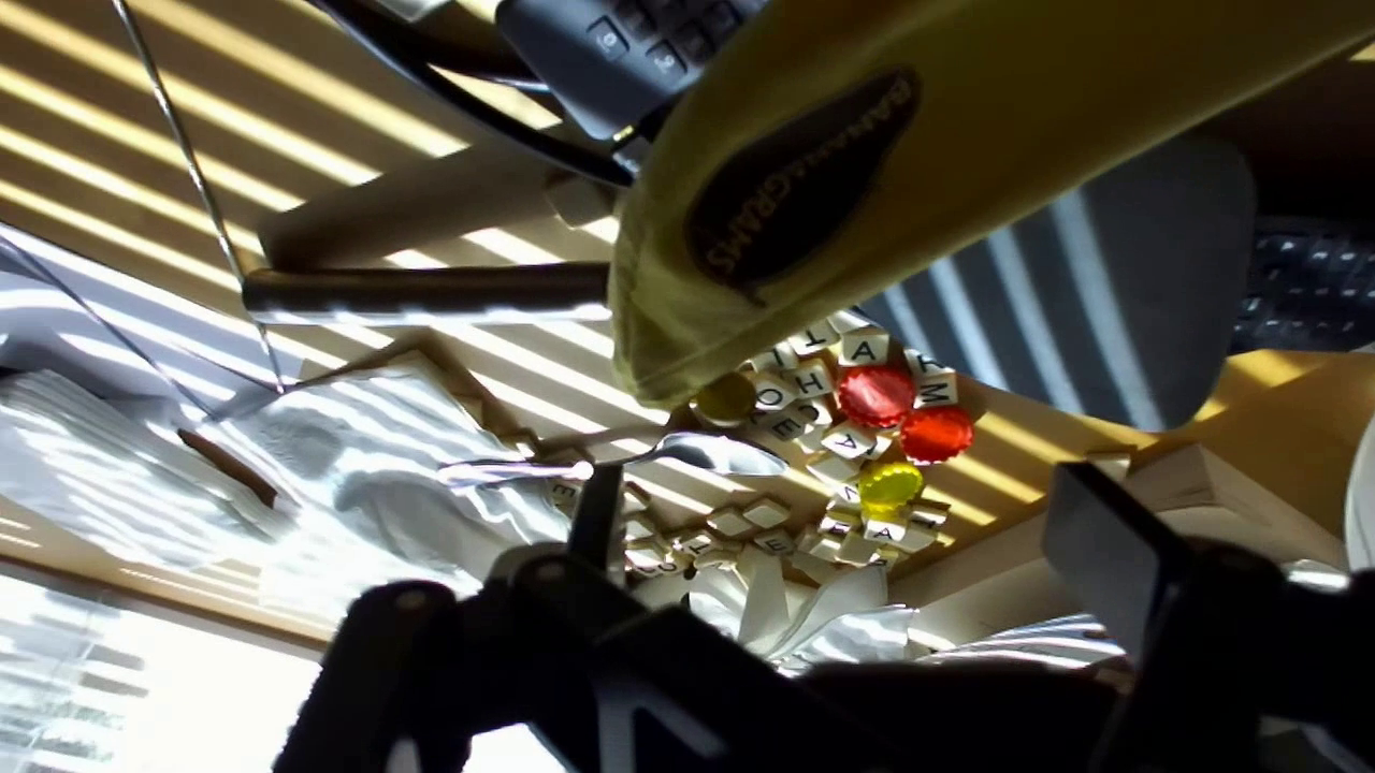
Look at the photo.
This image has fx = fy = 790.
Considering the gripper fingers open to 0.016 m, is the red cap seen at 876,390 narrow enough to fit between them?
No
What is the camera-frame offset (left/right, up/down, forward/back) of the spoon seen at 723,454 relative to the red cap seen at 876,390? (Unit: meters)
0.062 m to the left; 0.030 m down; 0.041 m forward
